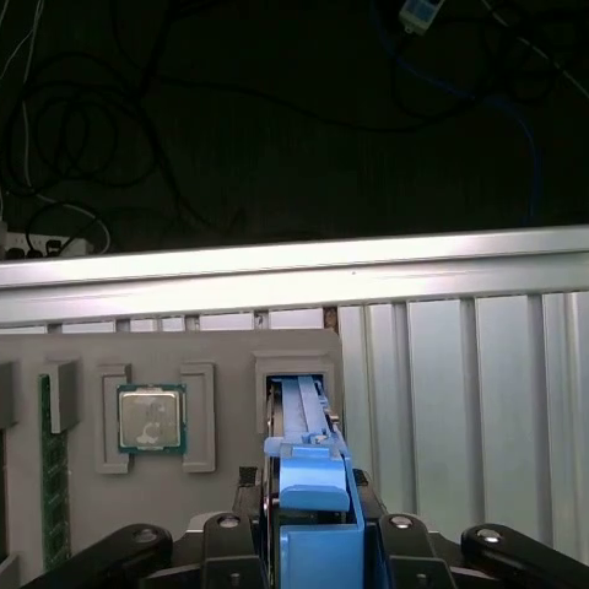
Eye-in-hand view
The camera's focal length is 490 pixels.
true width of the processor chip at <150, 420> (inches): 1.4
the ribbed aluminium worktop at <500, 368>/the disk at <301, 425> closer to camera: disk
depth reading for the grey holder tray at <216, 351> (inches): 10.9
